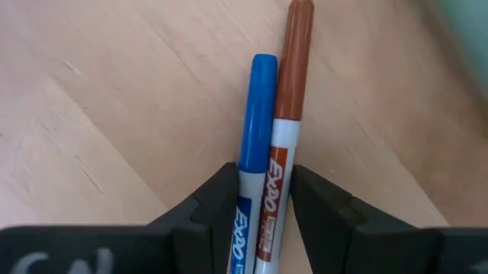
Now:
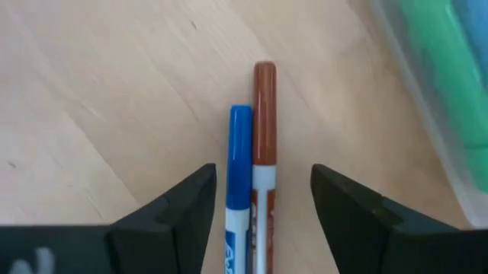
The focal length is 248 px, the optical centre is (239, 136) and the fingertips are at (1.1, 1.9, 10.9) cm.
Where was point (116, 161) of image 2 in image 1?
[106, 126]
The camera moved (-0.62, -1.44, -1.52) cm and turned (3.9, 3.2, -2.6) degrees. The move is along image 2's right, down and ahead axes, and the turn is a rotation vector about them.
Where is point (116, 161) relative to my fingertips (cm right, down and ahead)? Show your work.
Same point in image 1: (106, 126)
Lens distortion: small
Without the rotation = (106, 126) rotated by (-3.9, -3.2, 2.6) degrees = (88, 136)
Shift in x = 88 − 116 = -28 px
Pixels from centre = 88 − 239 = -151 px
Depth = (focal length × move right − pixels from centre × move ahead) ÷ shift = (248 × (-0.62) − (-151) × (-1.52)) ÷ (-28) = (-153.76 − 229.52) ÷ (-28) = -383.28 ÷ (-28) = 13.7 cm
Right of the camera = (x − centre x) × depth ÷ focal length = (116 − 239) × 13.7 ÷ 248 = -6.8 cm
Down from the camera = (y − centre y) × depth ÷ focal length = (161 − 136) × 13.7 ÷ 248 = 1.4 cm
From the fingertips = (right, down, depth) − fingertips = (-6.8, 1.4, 13.7) − (1.1, 1.9, 10.9) = (-7.9, -0.5, 2.8) cm
Is that point where the fingertips would close? no
